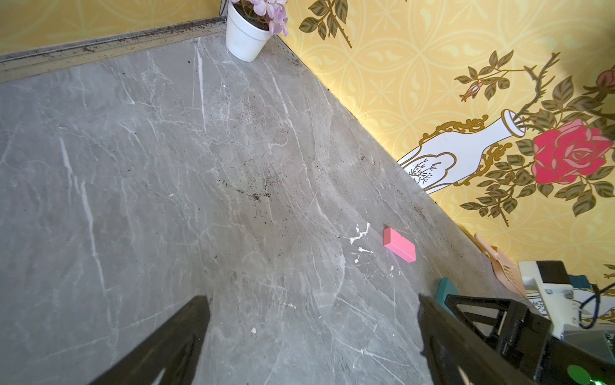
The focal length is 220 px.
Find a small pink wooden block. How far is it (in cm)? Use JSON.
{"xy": [396, 242], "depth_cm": 34.2}
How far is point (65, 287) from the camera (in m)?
0.142
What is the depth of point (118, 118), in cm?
20.5
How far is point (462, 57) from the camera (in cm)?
38.9
